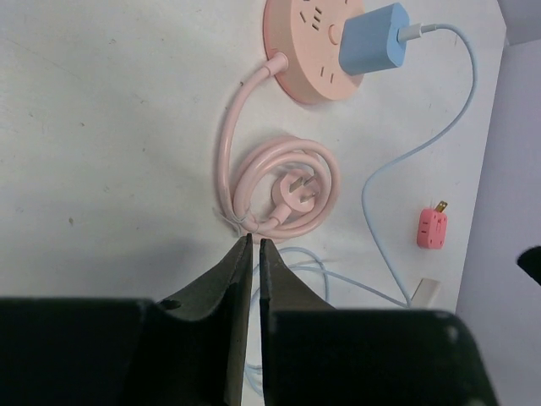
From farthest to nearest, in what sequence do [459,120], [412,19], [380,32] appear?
[459,120]
[412,19]
[380,32]

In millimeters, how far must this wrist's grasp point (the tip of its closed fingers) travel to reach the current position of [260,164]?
82

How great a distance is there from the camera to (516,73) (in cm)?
71.4

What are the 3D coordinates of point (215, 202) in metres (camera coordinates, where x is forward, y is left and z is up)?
(0.233, 0.037, 0.002)

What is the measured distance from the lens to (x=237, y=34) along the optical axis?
0.755ft

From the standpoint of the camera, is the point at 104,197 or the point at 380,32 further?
the point at 380,32

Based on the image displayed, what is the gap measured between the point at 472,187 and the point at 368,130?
38.8cm

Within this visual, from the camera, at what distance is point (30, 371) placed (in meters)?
0.03

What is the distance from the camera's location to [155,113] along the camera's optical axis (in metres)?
0.20

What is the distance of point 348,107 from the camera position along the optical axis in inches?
12.93

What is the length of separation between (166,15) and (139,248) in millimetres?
140

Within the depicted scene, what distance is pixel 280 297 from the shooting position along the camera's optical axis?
3.24 inches

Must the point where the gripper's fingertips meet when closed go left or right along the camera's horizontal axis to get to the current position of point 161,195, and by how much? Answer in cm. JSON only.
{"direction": "left", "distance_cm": 6.1}

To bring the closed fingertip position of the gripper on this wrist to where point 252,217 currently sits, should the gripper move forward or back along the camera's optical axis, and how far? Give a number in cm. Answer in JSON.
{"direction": "forward", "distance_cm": 8.9}

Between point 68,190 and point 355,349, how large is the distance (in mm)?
180

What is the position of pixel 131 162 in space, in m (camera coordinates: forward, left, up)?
(0.190, 0.080, 0.024)

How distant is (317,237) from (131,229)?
177mm

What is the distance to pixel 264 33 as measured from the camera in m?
0.24

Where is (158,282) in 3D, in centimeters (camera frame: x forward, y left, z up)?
(21.0, 7.0, -4.9)

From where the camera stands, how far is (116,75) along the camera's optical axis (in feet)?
0.59

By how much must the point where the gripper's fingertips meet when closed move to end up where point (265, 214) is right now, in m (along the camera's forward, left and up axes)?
(0.116, -0.003, 0.010)

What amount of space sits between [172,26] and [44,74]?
79mm

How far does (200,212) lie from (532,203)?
71.1cm

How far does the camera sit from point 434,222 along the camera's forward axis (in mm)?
470

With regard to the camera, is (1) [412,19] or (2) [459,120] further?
(2) [459,120]

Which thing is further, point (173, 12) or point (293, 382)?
point (173, 12)

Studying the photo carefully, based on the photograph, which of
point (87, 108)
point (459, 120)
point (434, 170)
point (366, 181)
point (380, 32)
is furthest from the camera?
point (459, 120)
